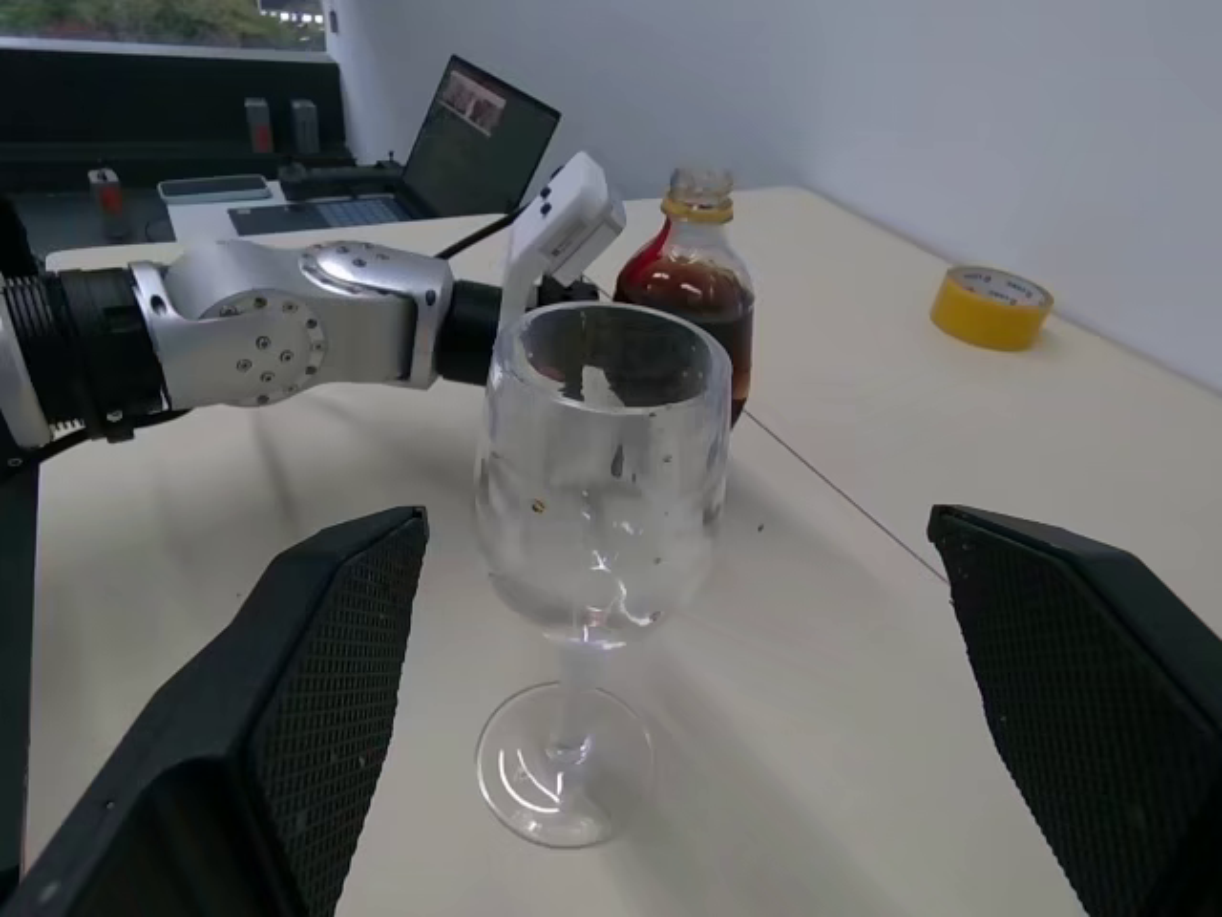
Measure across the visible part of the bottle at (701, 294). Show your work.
True size ≈ 6.3 cm
Opposite edges: (615, 291), (755, 297)
Apparent size = sqrt((755 - 615)^2 + (297 - 291)^2) = 140 px
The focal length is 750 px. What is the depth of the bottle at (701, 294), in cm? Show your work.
Distance from the camera = focal length * true size / apparent size = 750 * 6.3 / 140 = 33.8 cm
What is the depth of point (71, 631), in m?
0.30
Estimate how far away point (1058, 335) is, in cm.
65.5
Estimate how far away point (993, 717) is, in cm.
8.8
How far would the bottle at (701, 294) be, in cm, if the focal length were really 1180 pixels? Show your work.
Distance from the camera = focal length * true size / apparent size = 1180 * 6.3 / 140 = 53.1 cm
